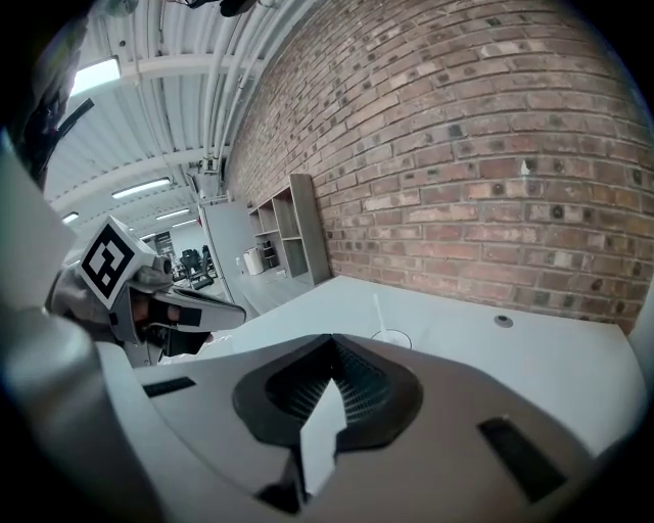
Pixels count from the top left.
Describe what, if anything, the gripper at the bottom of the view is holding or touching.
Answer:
It appears to be touching a flat, pale, pointed piece at its center, but it's unclear whether that is a held object or part of the gripper.
What's the depth to the spot at [390, 336]? Round it.
Answer:
About 27cm.
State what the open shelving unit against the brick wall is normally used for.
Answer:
Storing or displaying items
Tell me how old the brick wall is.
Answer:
Can't tell from the photo
How far is point [318, 223] to point [316, 131]? Round it.
Answer:
About 47cm.
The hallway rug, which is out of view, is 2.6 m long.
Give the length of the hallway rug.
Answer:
2.6 m
Point [356, 181] is how far from the camera? Round it.
Answer:
About 58cm.
What's the spatial distance between the spot at [390, 336] and point [356, 181]? Round it.
Answer:
About 56cm.
